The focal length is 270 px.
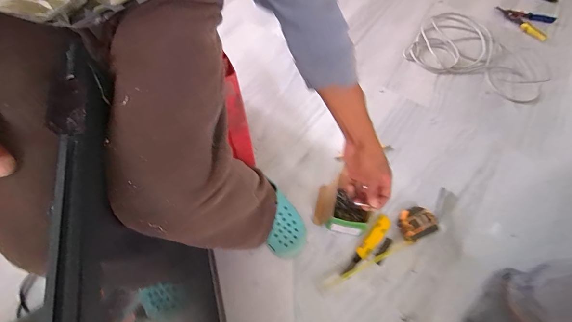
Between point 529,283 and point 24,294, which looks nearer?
point 529,283

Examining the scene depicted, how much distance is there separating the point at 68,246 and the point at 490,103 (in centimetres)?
122.0

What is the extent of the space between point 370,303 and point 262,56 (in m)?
0.932

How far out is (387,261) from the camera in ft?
2.207

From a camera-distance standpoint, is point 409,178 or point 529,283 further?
point 409,178

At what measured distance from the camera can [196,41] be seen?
14.24 inches

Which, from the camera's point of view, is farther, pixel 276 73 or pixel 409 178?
pixel 276 73

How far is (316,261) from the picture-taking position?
67.6 cm

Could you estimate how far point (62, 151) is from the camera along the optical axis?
23.4cm

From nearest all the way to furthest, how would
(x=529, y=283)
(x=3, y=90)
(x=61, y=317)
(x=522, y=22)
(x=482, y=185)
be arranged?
(x=61, y=317) < (x=3, y=90) < (x=529, y=283) < (x=482, y=185) < (x=522, y=22)

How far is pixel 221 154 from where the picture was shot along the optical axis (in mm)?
343

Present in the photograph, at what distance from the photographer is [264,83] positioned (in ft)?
3.566

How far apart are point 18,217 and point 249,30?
103.1cm

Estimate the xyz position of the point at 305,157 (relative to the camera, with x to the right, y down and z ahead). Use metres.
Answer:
(0.058, -0.011, 0.804)

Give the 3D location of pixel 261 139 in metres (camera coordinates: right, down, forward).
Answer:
(-0.076, -0.067, 0.847)

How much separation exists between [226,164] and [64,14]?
215mm

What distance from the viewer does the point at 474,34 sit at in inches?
45.89

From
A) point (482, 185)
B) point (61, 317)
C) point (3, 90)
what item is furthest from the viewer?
point (482, 185)

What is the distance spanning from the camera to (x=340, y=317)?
2.003 feet

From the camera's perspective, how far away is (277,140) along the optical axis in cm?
83.5

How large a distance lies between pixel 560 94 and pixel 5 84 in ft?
5.101

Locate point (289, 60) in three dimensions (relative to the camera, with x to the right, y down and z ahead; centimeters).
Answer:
(1.2, -39.2, 105.4)
